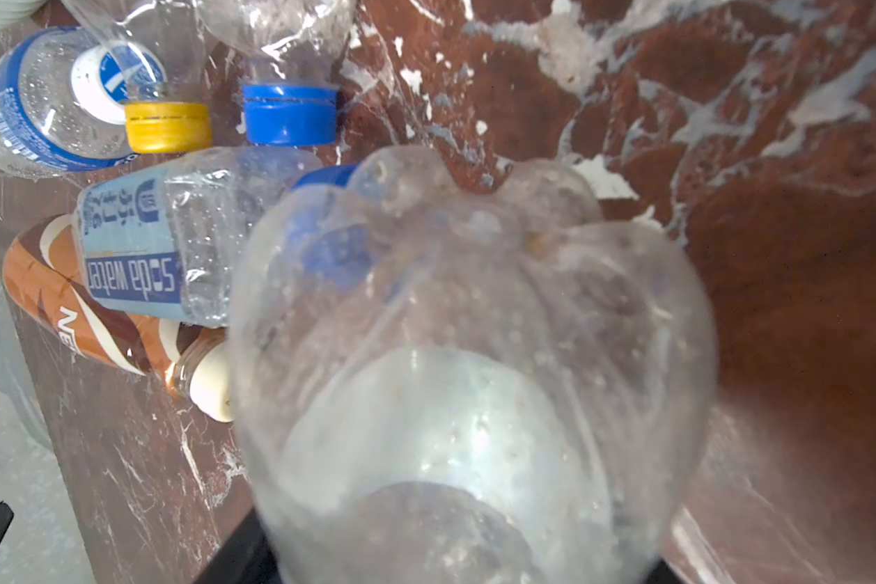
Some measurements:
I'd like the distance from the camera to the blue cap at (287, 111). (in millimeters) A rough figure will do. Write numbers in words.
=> One hundred forty-nine millimetres.
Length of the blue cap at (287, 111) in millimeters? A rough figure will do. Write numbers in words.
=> Twenty-nine millimetres.
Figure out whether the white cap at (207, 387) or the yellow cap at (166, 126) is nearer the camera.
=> The yellow cap.
